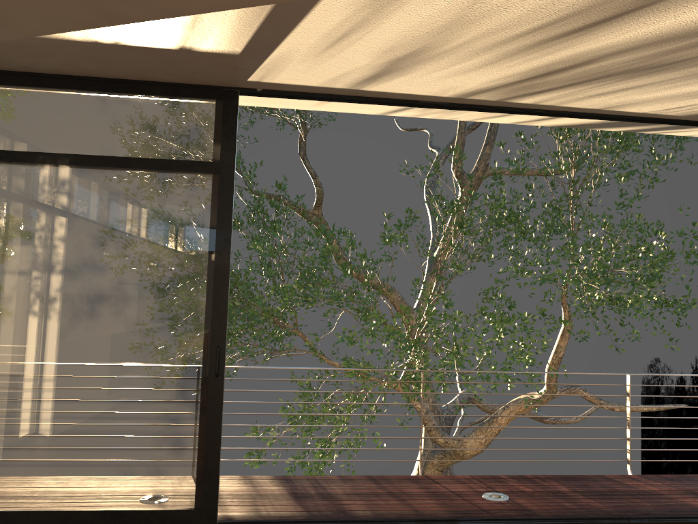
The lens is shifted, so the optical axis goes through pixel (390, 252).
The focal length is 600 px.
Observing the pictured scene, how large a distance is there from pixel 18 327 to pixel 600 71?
3259 mm

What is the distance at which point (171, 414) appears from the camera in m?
3.33

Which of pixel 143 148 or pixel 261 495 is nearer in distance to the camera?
pixel 143 148

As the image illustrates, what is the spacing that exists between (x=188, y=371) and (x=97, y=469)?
696 millimetres

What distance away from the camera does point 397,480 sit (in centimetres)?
430

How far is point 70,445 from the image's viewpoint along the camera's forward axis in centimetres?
326

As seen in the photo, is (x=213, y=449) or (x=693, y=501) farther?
(x=693, y=501)

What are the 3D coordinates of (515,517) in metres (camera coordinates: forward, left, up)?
(3.62, -0.75, -1.59)

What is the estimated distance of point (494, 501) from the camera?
3.90 meters

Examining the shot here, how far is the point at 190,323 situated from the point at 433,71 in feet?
6.25

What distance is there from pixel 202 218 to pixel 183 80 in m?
0.78

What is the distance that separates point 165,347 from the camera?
11.0 ft

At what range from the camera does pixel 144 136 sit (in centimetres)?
344

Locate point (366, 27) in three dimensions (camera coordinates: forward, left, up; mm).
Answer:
(2219, 90, 829)

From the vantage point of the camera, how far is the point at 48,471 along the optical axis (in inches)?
127

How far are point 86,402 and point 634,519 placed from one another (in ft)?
10.7

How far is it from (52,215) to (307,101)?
1643 millimetres

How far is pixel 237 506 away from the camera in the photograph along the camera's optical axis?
366cm

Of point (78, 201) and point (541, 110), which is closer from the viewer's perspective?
point (78, 201)

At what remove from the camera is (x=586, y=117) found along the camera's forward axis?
12.6 ft

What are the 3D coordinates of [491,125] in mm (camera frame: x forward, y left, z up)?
(11925, -1995, 2527)
